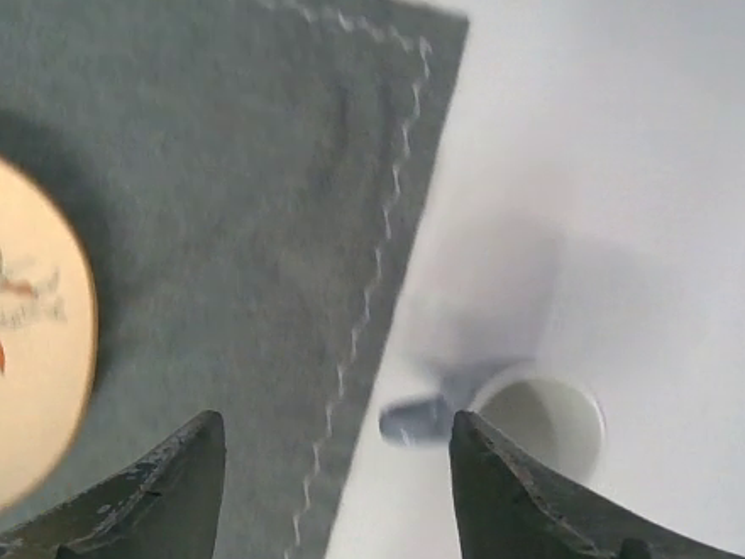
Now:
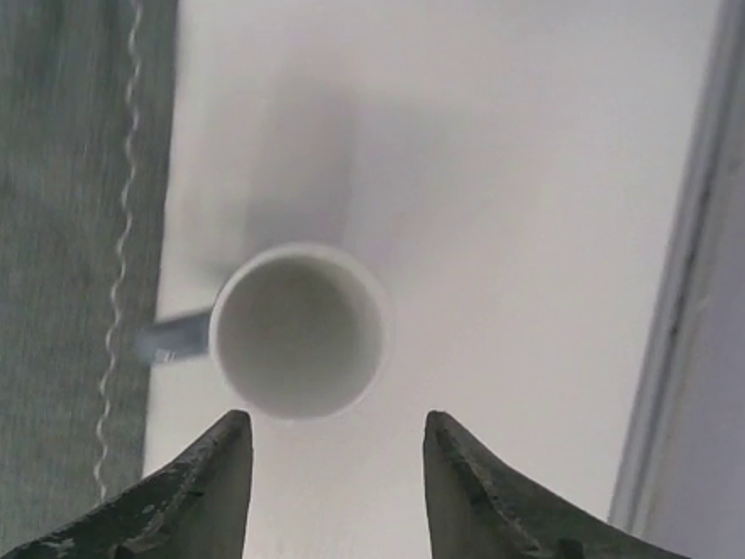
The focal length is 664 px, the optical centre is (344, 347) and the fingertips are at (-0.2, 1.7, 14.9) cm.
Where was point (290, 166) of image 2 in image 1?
[502, 288]
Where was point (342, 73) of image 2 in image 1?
[556, 217]
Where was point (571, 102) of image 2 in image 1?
[739, 262]
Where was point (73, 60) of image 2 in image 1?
[349, 179]
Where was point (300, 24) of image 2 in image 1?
[529, 173]
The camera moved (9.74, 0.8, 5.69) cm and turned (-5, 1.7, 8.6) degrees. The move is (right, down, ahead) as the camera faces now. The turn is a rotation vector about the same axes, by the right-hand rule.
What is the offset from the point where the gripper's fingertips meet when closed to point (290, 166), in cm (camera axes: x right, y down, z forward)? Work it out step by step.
In image 1: (502, 288)
Lens distortion: small
With the camera's turn undone = (502, 288) rotated by (5, -1.7, -8.6) degrees = (468, 208)
Parallax in x = 468 - 290 = 178 px
Pixels from centre = 468 - 344 = 124 px
Depth = (focal length * move right - pixels from centre * move ahead) / parallax = (664 * 9.74 - 124 * 5.69) / 178 = (6467.36 - 705.56) / 178 = 5761.8 / 178 = 32.4 cm
Right of the camera = (x - centre x) * depth / focal length = (290 - 344) * 32.4 / 664 = -2.6 cm
Down from the camera = (y - centre y) * depth / focal length = (166 - 347) * 32.4 / 664 = -8.8 cm
Offset = (right, down, depth) - fingertips = (-2.6, -8.8, 32.4) - (-0.2, 1.7, 14.9) = (-2.4, -10.5, 17.5) cm
Is that point where the fingertips would close? no
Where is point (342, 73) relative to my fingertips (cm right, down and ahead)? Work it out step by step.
In image 1: (556, 217)
Lens distortion: small
With the camera's turn undone = (556, 217) rotated by (5, -1.7, -8.6) degrees = (513, 128)
Parallax in x = 513 - 342 = 171 px
Pixels from centre = 513 - 344 = 169 px
Depth = (focal length * move right - pixels from centre * move ahead) / parallax = (664 * 9.74 - 169 * 5.69) / 171 = (6467.36 - 961.61) / 171 = 5505.75 / 171 = 32.2 cm
Right of the camera = (x - centre x) * depth / focal length = (342 - 344) * 32.2 / 664 = -0.1 cm
Down from the camera = (y - centre y) * depth / focal length = (73 - 347) * 32.2 / 664 = -13.3 cm
Offset = (right, down, depth) - fingertips = (-0.1, -13.3, 32.2) - (-0.2, 1.7, 14.9) = (0.1, -15.0, 17.3) cm
Is that point where the fingertips would close? no
